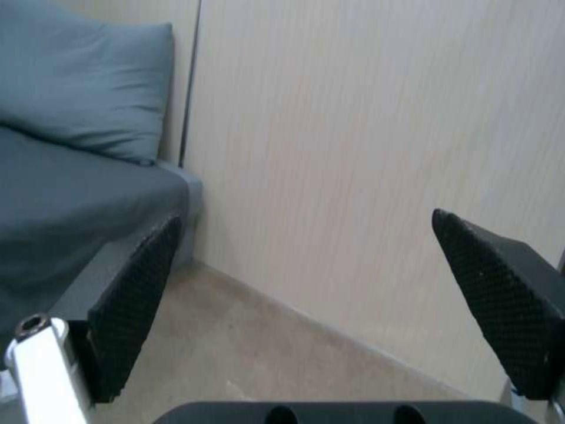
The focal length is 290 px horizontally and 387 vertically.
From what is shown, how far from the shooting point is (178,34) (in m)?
1.112

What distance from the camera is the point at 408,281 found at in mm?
971

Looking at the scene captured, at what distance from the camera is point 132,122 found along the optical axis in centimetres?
101.2

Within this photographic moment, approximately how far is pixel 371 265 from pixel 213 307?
563mm

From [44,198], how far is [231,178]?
0.608 m

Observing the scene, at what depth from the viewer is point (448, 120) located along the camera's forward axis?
0.855 metres

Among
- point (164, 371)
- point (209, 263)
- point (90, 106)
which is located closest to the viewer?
point (164, 371)

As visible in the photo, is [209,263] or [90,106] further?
[209,263]

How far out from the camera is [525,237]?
838mm

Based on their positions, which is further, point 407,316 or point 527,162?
point 407,316

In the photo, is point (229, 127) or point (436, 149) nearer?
point (436, 149)

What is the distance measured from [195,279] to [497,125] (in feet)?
3.500

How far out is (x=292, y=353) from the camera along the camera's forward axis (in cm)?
93.4

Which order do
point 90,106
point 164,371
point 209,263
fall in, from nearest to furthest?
point 164,371 < point 90,106 < point 209,263

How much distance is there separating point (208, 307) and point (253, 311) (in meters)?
0.165

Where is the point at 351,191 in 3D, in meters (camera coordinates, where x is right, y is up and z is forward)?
(0.234, 0.056, 0.986)

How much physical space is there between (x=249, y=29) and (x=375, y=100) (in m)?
0.480

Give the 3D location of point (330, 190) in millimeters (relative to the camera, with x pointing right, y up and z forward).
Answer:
(165, 59, 1010)

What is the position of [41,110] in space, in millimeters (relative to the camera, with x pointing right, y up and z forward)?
(-785, 250, 929)

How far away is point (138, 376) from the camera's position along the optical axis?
70.7cm

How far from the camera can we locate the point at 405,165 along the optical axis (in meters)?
0.916

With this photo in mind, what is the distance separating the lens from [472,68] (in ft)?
2.666

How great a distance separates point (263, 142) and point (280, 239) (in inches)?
11.10
